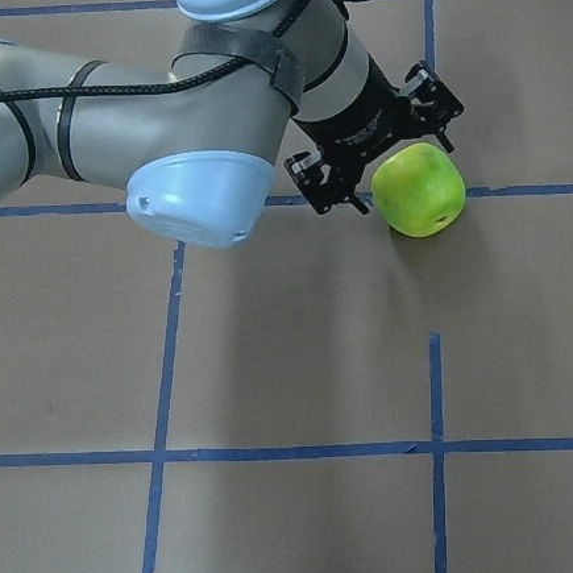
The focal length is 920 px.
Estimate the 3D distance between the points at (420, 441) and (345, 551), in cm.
10.7
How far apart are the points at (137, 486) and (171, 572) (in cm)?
7.9
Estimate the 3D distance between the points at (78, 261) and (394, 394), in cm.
33.0
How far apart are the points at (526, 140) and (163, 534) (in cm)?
48.4
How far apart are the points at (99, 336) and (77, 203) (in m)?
0.144
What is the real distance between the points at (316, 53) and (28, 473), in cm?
47.4
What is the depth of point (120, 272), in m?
0.873
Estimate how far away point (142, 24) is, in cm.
99.1
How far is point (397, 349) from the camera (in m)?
0.824
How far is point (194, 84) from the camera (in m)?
0.526
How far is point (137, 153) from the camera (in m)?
0.525
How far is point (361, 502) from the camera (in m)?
0.770
